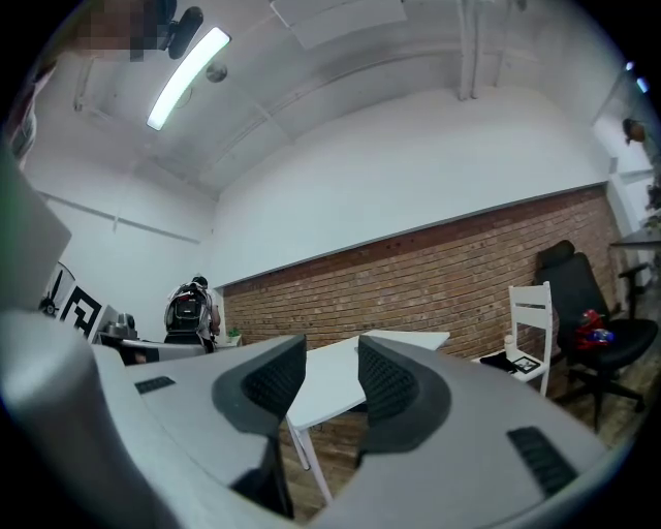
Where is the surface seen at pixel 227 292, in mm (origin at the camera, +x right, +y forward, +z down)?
(-1521, 2061, 472)

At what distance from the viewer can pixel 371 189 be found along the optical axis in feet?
4.00

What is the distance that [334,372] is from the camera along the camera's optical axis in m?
0.54

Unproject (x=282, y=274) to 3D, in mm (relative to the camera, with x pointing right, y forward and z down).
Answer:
(-512, 1646, 141)

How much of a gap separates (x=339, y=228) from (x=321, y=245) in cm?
20.7

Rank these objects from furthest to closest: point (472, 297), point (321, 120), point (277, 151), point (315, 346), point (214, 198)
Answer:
1. point (214, 198)
2. point (277, 151)
3. point (321, 120)
4. point (315, 346)
5. point (472, 297)

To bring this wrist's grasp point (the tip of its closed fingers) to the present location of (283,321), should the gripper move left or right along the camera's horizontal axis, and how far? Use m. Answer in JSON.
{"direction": "left", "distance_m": 0.473}

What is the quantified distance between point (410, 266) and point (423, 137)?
3.945ft

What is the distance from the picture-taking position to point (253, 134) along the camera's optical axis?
162.6 cm

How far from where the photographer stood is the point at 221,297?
2092 millimetres

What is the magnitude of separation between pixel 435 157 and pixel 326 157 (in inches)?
42.05

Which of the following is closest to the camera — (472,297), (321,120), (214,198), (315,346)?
(472,297)

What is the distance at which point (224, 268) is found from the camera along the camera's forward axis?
194.7 centimetres

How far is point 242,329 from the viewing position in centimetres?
179.8

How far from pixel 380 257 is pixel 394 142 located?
1.12 m

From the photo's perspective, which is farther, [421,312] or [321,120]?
[321,120]

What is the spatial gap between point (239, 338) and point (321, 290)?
44.86 inches

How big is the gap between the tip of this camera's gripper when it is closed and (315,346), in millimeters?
1428

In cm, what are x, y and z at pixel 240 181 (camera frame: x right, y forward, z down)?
(-149.5, 222.6, -134.2)

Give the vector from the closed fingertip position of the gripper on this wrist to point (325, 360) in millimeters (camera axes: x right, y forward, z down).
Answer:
(-11, 585, 434)

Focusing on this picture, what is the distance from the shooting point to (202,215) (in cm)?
216.4

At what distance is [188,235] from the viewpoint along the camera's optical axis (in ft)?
6.15

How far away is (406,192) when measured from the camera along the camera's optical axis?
1091mm

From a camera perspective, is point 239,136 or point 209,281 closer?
point 239,136

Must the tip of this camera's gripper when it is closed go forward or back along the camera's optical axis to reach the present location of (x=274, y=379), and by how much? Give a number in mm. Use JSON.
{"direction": "back", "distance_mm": 40}

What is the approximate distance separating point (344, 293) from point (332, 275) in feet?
0.67

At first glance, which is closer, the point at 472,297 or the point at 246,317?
the point at 472,297
